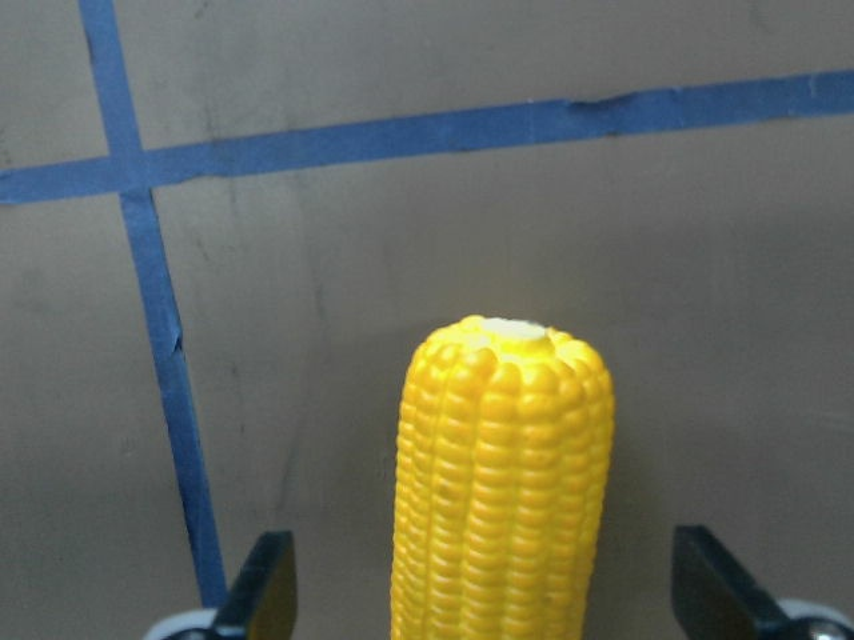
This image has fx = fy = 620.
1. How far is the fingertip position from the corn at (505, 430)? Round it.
The corn at (505, 430) is 5 centimeters away.
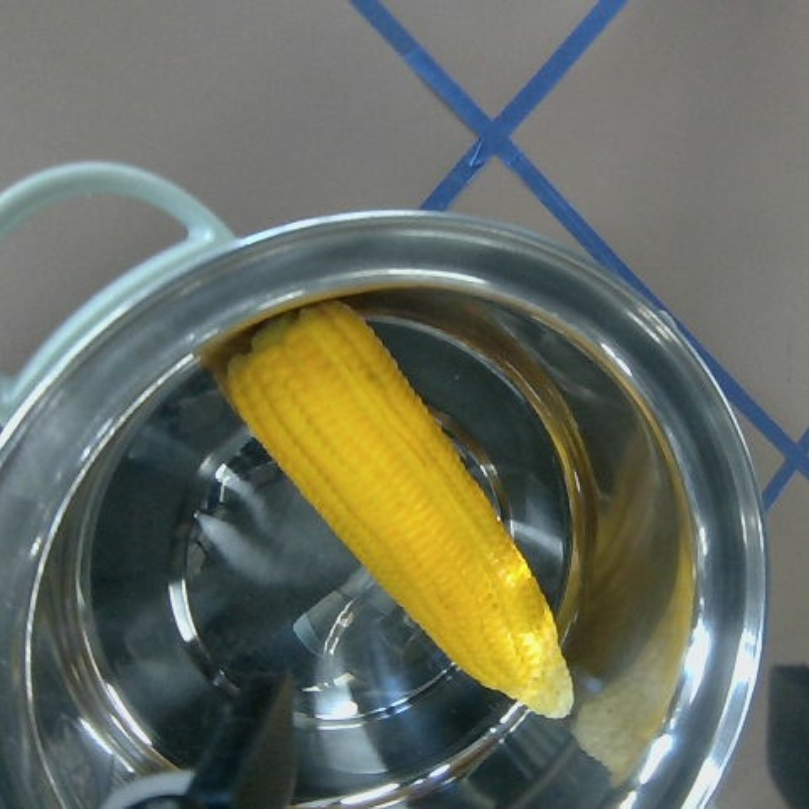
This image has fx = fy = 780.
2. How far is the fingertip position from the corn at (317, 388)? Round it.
The corn at (317, 388) is 12 centimeters away.
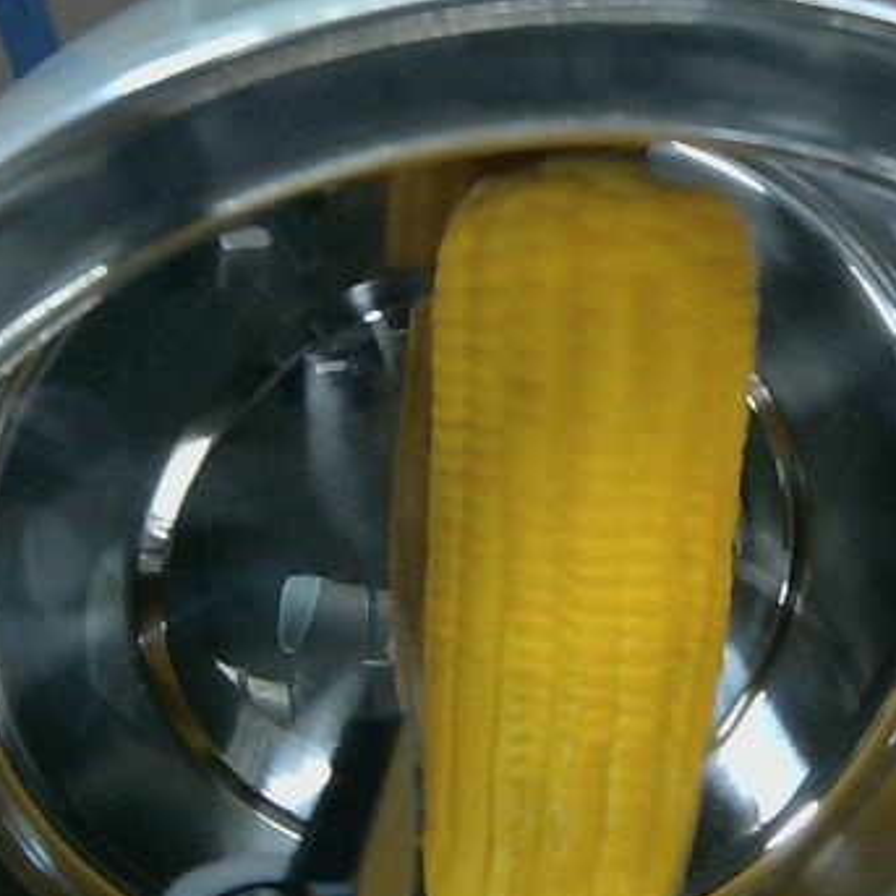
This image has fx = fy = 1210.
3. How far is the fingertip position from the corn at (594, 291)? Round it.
The corn at (594, 291) is 6 centimeters away.
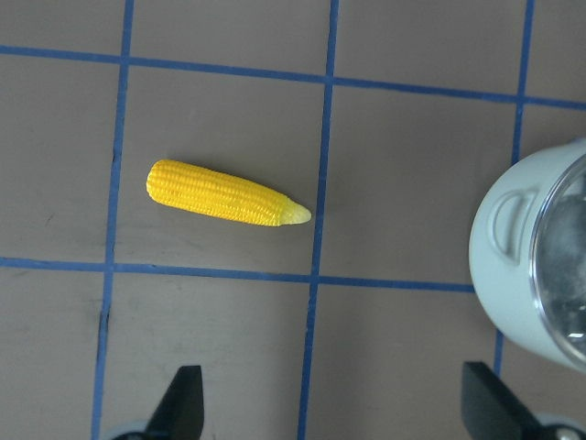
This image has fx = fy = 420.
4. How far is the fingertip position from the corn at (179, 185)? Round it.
The corn at (179, 185) is 34 centimeters away.
